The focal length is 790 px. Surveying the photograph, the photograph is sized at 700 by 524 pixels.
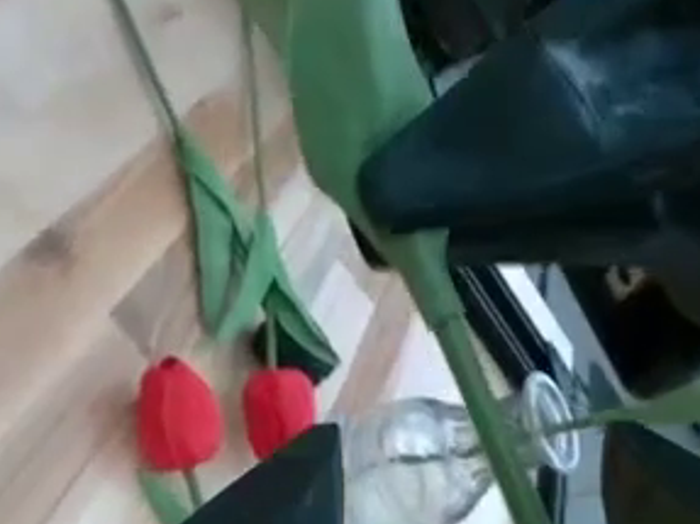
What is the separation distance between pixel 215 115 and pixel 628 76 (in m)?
0.386

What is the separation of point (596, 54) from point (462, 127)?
25 mm

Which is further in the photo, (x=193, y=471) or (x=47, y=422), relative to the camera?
(x=193, y=471)

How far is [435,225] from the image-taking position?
12.3 centimetres

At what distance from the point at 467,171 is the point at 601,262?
3.7cm

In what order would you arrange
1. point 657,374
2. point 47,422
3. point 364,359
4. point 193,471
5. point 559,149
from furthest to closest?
point 364,359 > point 193,471 > point 47,422 > point 657,374 > point 559,149

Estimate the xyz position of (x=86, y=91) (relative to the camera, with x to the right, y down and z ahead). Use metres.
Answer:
(-0.130, -0.084, 0.407)

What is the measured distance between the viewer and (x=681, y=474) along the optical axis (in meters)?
0.083

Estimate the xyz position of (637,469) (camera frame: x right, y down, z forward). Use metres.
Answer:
(0.033, 0.024, 0.088)

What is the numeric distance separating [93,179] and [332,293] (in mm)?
178

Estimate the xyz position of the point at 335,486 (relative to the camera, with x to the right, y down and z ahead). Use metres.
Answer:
(-0.002, 0.027, 0.092)

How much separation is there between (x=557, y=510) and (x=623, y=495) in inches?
22.75

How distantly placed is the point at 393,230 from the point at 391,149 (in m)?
0.013

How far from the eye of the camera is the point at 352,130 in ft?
0.426

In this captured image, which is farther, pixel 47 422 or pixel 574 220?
pixel 47 422

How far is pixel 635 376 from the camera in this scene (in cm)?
20.1

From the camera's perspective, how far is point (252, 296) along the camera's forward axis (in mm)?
412

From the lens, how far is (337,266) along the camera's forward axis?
0.531 m

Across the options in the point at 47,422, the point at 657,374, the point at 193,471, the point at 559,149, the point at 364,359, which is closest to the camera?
the point at 559,149

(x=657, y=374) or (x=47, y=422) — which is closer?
(x=657, y=374)

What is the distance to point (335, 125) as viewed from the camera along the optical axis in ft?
0.431

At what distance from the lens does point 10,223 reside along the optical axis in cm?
33.7

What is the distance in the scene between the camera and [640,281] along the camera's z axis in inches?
8.00
